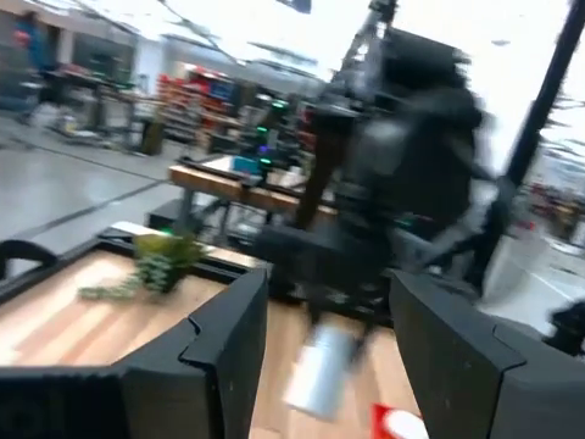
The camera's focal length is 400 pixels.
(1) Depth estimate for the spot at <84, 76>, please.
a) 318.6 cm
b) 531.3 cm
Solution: b)
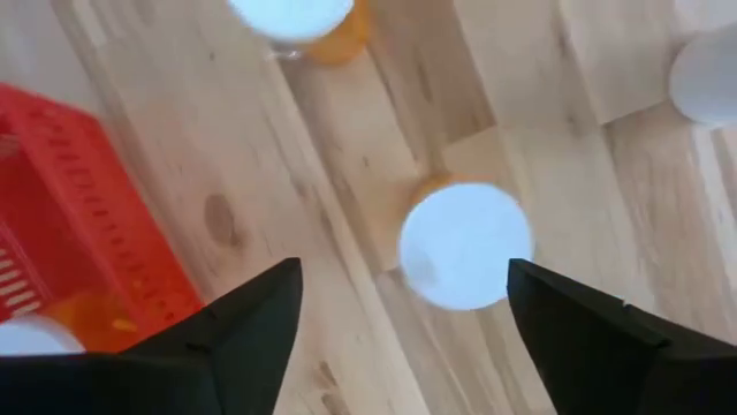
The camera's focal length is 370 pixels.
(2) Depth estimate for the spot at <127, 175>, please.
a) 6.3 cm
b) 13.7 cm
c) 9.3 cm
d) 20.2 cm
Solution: d)
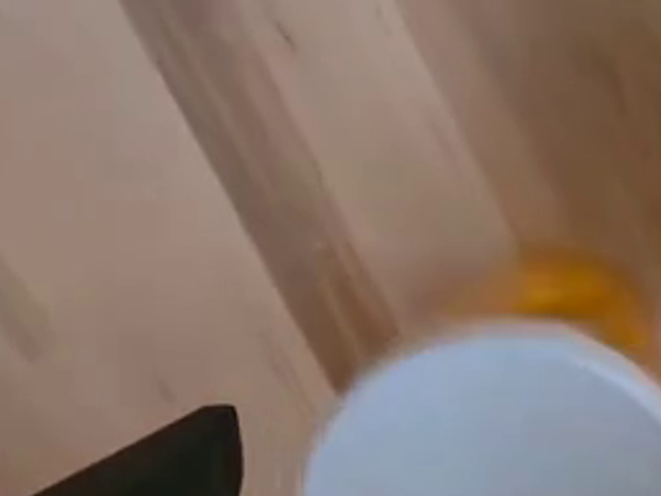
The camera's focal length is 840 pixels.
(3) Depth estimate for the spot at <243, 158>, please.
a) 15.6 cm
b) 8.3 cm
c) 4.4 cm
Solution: a)
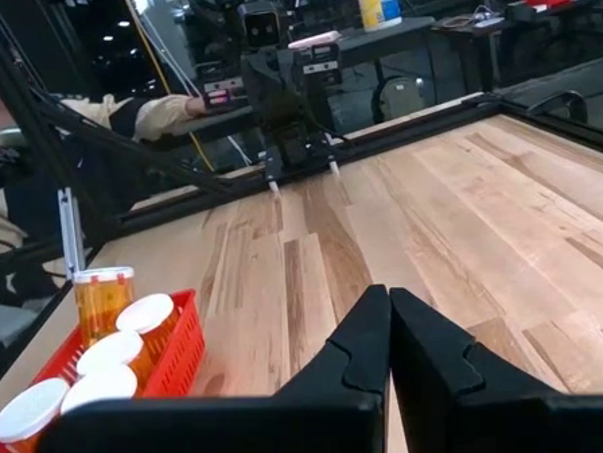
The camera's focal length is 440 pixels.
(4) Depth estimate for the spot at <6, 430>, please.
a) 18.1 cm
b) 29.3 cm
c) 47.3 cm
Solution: b)
